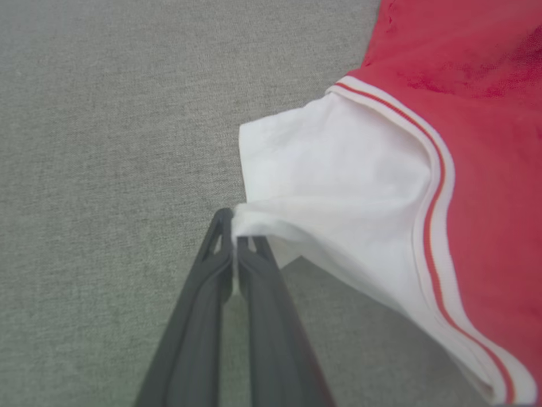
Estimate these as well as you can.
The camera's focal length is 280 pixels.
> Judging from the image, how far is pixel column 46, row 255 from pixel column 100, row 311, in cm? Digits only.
4.0
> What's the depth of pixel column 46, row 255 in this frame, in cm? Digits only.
12.7
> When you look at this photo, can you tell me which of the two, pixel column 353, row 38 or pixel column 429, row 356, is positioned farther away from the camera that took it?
pixel column 353, row 38
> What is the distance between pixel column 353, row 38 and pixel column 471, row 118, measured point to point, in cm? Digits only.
9.1
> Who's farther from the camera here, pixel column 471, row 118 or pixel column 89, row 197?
pixel column 471, row 118
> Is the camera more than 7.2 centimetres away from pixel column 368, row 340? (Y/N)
Y
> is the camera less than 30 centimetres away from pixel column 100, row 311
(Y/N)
Y
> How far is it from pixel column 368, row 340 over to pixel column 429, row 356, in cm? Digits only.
2.5
